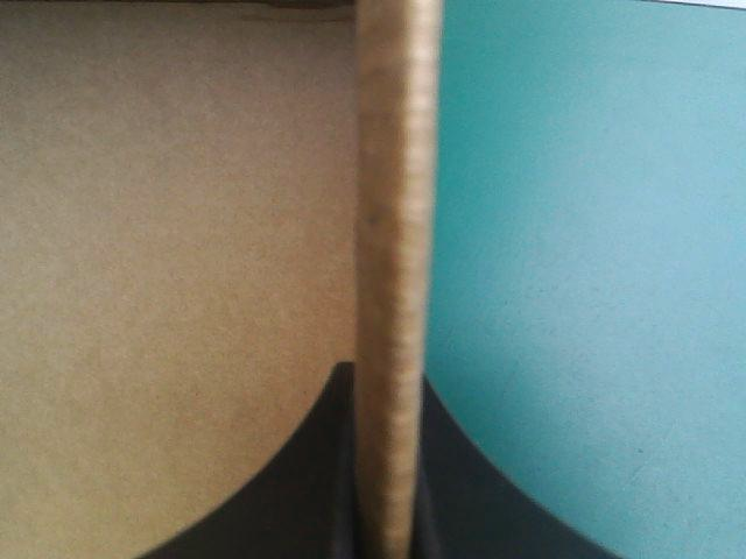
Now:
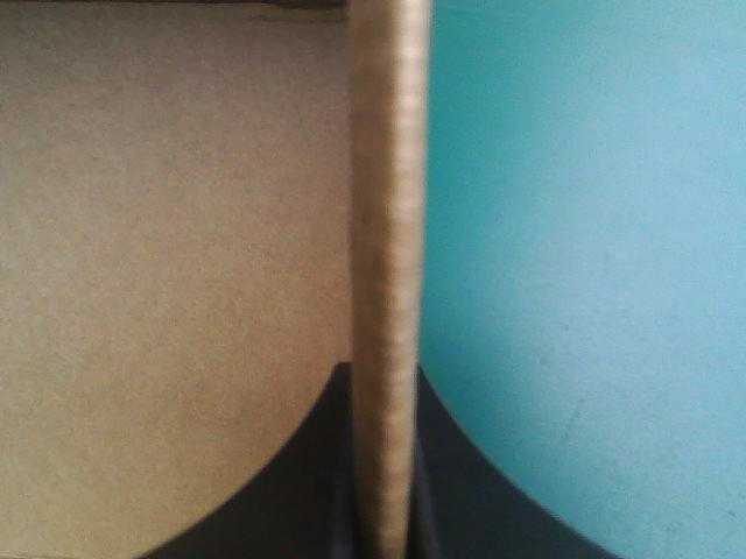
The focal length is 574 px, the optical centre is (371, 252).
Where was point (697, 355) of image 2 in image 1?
[620, 325]
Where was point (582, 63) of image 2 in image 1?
[528, 79]
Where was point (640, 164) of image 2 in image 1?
[575, 165]
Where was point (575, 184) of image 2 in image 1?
[520, 183]
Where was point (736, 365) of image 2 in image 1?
[652, 332]
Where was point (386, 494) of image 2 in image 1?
moved
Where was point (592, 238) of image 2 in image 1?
[534, 228]
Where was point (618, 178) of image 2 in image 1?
[556, 177]
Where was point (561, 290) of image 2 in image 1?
[508, 273]
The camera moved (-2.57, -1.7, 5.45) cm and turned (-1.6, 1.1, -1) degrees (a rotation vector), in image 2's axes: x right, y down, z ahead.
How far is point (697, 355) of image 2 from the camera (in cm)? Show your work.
Same point in image 1: (620, 325)
Lens distortion: small
Corrected for the turn = (620, 325) rotated by (1.6, -1.1, 1) degrees = (605, 312)
Disparity in x = 605 - 697 = -92 px
Pixels from centre = 605 - 371 = 234 px
Depth = (focal length × move right - pixels from centre × move ahead) / disparity = (574 × (-2.57) - 234 × 5.45) / (-92) = (-1475.18 - 1275.3) / (-92) = -2750.48 / (-92) = 29.9 cm
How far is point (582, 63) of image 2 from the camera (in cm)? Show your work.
Same point in image 1: (528, 79)
Lens distortion: small
Corrected for the turn = (528, 79) rotated by (1.6, -1.1, 1) degrees = (521, 65)
Disparity in x = 521 - 582 = -61 px
Pixels from centre = 521 - 371 = 150 px
Depth = (focal length × move right - pixels from centre × move ahead) / disparity = (574 × (-2.57) - 150 × 5.45) / (-61) = (-1475.18 - 817.5) / (-61) = -2292.68 / (-61) = 37.6 cm
